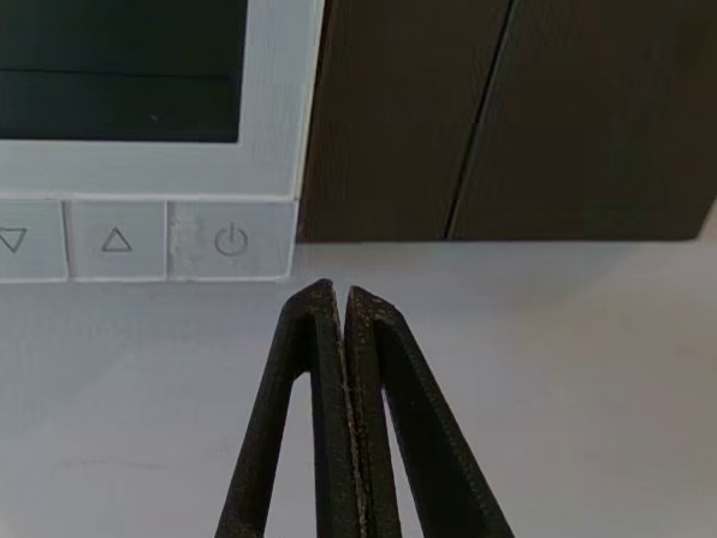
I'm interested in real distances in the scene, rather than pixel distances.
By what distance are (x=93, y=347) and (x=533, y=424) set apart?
107 mm

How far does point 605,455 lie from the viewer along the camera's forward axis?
0.209 m

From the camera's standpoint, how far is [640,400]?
200mm

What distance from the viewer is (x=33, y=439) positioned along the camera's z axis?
0.158 metres

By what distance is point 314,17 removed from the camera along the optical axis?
11.0 centimetres

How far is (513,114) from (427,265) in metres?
0.035

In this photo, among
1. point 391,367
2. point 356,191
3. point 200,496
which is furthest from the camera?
point 200,496

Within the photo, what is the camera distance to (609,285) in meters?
0.175

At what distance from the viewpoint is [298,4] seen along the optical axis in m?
0.108

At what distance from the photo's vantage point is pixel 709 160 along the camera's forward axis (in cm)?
15.3

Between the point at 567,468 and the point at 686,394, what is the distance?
3.5 centimetres

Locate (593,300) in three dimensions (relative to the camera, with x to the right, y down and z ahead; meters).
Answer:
(0.051, 0.007, 0.177)

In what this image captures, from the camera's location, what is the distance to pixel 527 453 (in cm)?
20.0

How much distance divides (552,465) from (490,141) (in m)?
0.103

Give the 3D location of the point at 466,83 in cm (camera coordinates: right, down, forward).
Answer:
(1.7, -2.9, 13.1)

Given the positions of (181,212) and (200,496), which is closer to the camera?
(181,212)

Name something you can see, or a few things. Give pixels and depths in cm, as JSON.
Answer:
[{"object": "dark grey three-rocker switch plate", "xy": [528, 61], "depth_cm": 13.2}]

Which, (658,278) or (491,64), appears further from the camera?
(658,278)
